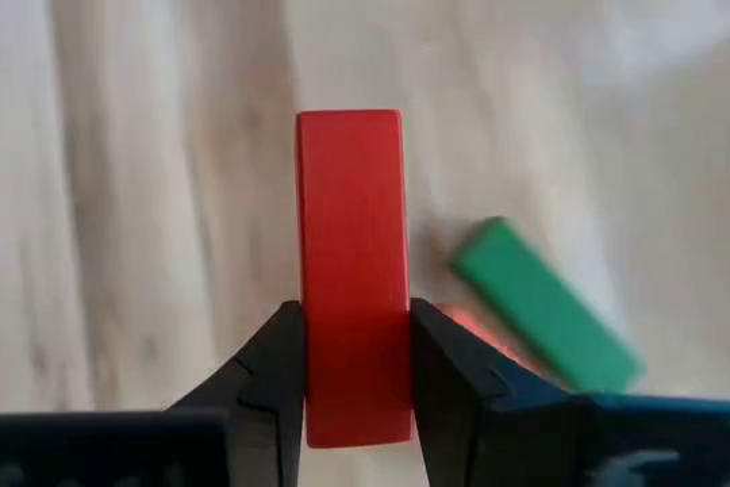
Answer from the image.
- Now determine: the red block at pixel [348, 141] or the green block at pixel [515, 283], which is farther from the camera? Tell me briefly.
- Looks like the green block.
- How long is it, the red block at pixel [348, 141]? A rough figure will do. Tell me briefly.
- It measures roughly 3 inches.
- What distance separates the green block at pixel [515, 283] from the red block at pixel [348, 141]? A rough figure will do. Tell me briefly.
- That's roughly 4 inches.
